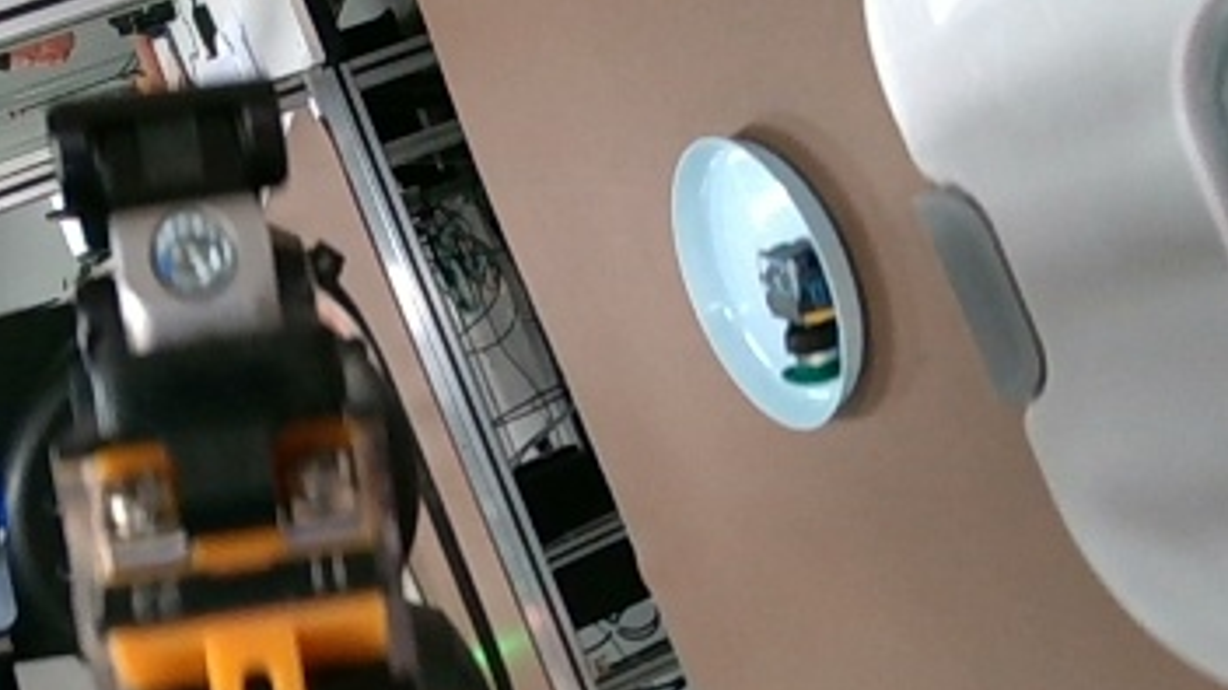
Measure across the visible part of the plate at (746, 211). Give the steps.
Actual span ≈ 18.2 cm
Edge pixels: (721, 137), (817, 426)
Apparent span = √((817 − 721)² + (426 − 137)²) = 305 px
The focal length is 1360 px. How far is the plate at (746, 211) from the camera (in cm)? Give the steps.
Distance = focal length × actual span / apparent span = 1360 × 18.2 / 305 = 81.2 cm
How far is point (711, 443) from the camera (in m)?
1.033
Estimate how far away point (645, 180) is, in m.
0.974
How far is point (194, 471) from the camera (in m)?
0.152
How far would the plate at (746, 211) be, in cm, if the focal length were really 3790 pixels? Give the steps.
Distance = focal length × actual span / apparent span = 3790 × 18.2 / 305 = 226.2 cm
